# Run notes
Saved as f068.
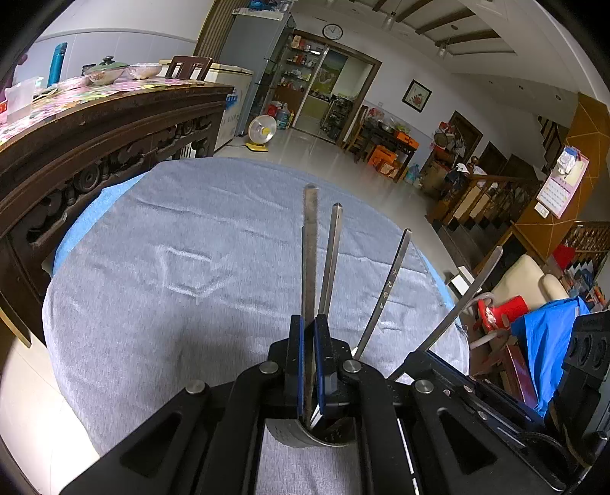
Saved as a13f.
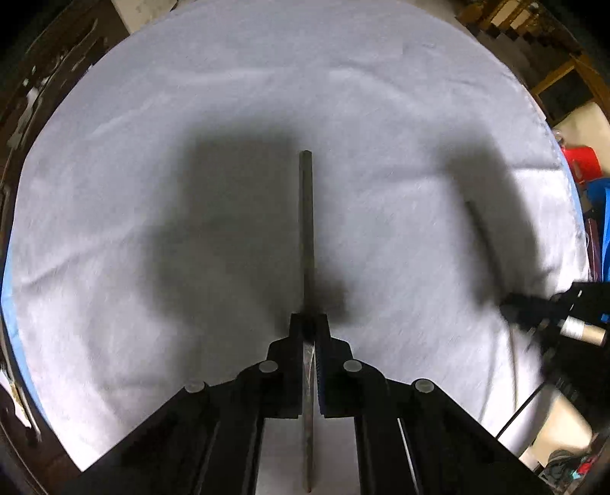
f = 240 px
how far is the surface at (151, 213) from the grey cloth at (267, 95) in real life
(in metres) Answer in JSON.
{"result_m": 0.106}
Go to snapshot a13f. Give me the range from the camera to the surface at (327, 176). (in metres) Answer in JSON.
{"result_m": 0.125}
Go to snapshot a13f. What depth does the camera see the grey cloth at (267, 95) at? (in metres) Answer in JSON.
{"result_m": 0.126}
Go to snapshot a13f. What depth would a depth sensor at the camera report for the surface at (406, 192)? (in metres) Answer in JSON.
{"result_m": 0.127}
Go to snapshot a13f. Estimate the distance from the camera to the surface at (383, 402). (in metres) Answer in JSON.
{"result_m": 0.061}
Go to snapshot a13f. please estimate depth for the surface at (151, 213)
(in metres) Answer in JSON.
{"result_m": 0.116}
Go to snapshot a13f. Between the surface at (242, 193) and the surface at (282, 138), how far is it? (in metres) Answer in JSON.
{"result_m": 0.041}
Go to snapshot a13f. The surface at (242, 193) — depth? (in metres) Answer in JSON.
{"result_m": 0.121}
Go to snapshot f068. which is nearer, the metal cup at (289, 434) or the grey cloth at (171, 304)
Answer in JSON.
{"result": "metal cup"}
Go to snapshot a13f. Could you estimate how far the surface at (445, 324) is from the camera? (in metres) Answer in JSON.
{"result_m": 0.122}
